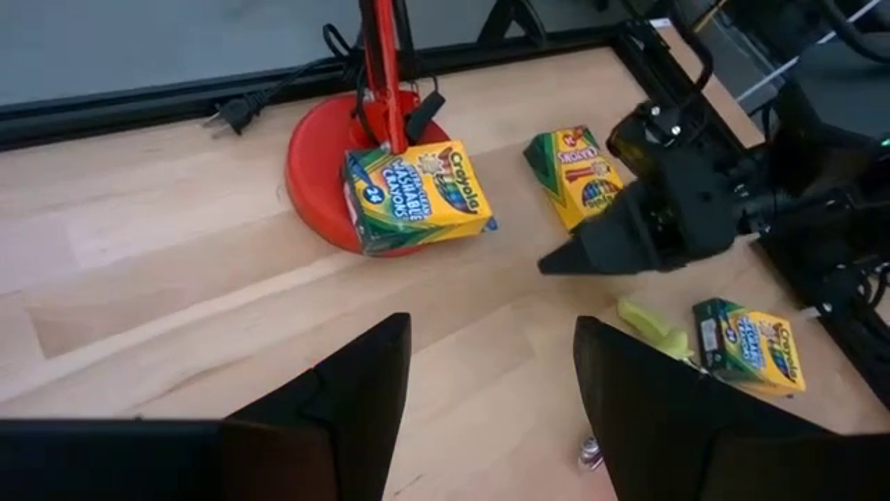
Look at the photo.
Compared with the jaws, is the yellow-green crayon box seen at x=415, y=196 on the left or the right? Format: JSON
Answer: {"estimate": "left"}
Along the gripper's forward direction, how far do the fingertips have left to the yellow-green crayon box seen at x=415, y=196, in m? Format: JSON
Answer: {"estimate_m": 0.232}
